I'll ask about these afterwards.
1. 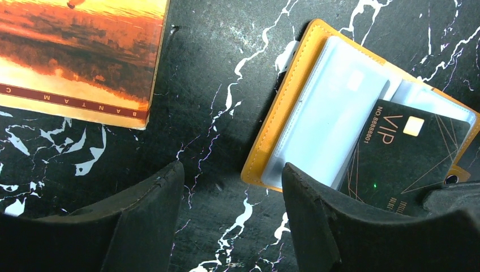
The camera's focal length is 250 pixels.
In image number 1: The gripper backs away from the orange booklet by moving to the right.
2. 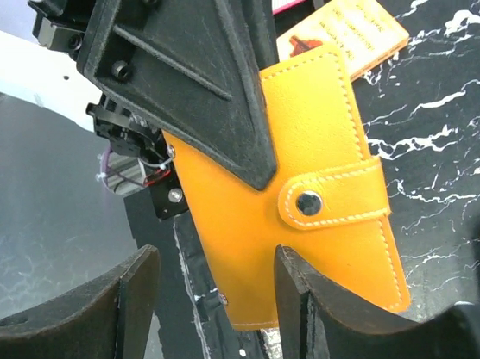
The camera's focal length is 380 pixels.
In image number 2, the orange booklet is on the right.
